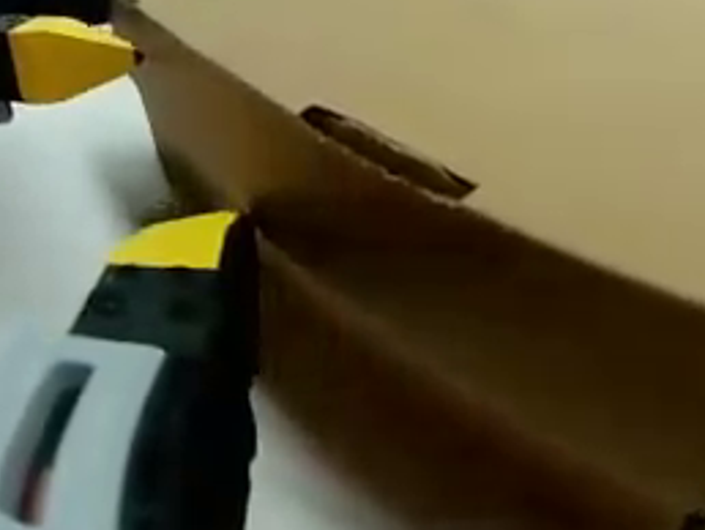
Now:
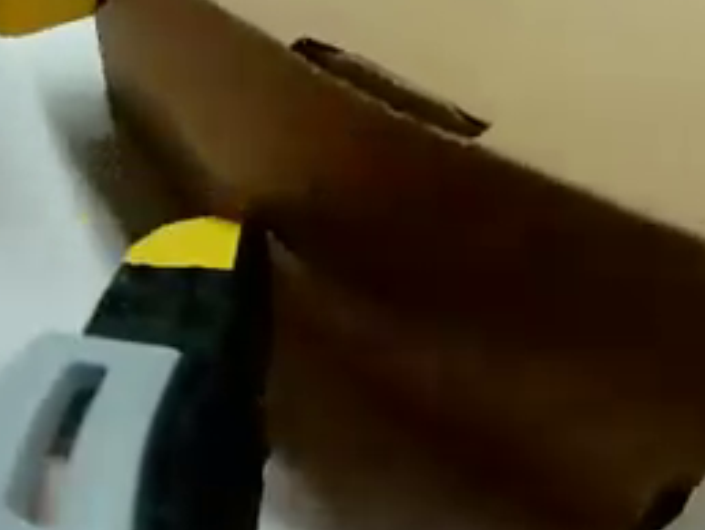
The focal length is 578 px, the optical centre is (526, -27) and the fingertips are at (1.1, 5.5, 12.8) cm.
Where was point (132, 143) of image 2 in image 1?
[185, 200]
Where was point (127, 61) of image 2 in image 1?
[168, 127]
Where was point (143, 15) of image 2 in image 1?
[178, 74]
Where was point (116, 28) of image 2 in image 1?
[155, 86]
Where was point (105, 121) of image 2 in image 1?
[160, 184]
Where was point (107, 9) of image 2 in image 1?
[145, 67]
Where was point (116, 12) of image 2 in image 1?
[153, 69]
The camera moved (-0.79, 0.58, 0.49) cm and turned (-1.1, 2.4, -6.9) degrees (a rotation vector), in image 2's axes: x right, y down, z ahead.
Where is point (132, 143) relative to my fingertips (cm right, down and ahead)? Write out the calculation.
Match in image 1: (185, 200)
Lens distortion: too large to triangulate
Depth by eye ≈ 19.1 cm
Right of the camera ≈ -16.4 cm
Down from the camera ≈ 7.1 cm
From the fingertips = (right, down, depth) - fingertips = (-16.4, 7.1, 19.1) - (1.1, 5.5, 12.8) = (-17.5, 1.6, 6.3) cm
Would the fingertips close on that exact spot? no
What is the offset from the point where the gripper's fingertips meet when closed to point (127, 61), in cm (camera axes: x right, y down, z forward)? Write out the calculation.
Match in image 1: (168, 127)
Lens distortion: too large to triangulate
Depth by eye ≈ 16.5 cm
Right of the camera ≈ -14.0 cm
Down from the camera ≈ 3.1 cm
From the fingertips = (right, down, depth) - fingertips = (-14.0, 3.1, 16.5) - (1.1, 5.5, 12.8) = (-15.1, -2.4, 3.7) cm
Would the fingertips close on that exact spot? no
